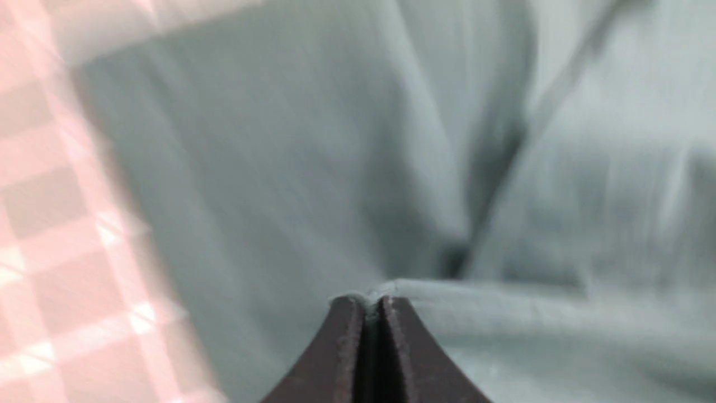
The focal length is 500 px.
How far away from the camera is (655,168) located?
210 millimetres

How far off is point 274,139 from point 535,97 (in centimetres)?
12.2

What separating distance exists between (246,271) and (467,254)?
10.1 cm

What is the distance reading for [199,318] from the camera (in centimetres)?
23.0

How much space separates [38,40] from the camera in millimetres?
237

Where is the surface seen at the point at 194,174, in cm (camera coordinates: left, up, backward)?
(7.7, 1.6, -23.6)

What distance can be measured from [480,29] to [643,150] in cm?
8.9

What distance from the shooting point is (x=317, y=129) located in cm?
23.9

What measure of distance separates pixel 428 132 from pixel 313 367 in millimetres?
168

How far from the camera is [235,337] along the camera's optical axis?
0.753 feet

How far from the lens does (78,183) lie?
23.4 centimetres

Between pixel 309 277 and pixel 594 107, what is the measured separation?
14.6cm

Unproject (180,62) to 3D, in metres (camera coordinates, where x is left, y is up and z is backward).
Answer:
(0.085, 0.068, -0.239)

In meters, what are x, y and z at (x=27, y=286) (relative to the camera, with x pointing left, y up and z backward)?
(0.151, -0.036, -0.229)

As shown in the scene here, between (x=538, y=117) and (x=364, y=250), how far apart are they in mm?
95

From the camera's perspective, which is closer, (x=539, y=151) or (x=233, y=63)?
(x=539, y=151)

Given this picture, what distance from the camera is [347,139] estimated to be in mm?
239

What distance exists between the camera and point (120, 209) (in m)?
0.23

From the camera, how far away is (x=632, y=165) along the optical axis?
0.693 ft
